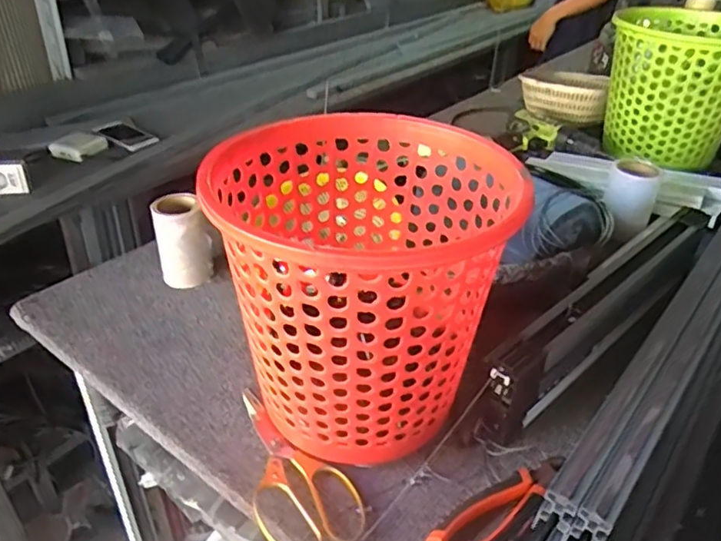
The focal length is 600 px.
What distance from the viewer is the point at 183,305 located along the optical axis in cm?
71.9

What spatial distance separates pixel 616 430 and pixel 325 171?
0.34m

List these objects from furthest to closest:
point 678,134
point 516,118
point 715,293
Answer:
point 516,118, point 678,134, point 715,293

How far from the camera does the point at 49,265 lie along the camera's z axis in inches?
51.11

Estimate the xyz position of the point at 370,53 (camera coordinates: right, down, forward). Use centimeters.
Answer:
(3.6, -75.9, 210.7)

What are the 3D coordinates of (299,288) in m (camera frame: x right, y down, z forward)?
(-0.040, 0.012, 0.398)

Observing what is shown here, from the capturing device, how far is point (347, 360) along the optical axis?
1.426 ft

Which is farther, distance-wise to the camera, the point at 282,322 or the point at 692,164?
the point at 692,164

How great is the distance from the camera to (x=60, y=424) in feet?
4.97

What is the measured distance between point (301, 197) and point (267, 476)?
256 millimetres

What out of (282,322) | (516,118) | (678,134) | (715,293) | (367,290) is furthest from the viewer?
(516,118)

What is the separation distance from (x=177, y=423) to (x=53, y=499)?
4.040 ft

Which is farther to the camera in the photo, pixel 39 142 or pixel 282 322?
pixel 39 142

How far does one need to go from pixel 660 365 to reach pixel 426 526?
241 mm

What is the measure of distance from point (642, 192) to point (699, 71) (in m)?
0.24

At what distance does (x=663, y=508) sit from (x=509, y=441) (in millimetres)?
137

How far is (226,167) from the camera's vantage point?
1.621ft

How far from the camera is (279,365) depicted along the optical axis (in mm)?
473

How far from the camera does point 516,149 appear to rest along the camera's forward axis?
1.08 m

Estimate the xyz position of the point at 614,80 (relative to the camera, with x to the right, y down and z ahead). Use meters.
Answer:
(0.437, -0.327, 1.036)

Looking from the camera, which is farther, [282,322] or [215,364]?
[215,364]

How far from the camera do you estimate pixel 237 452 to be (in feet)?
1.76

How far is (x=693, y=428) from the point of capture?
0.53m
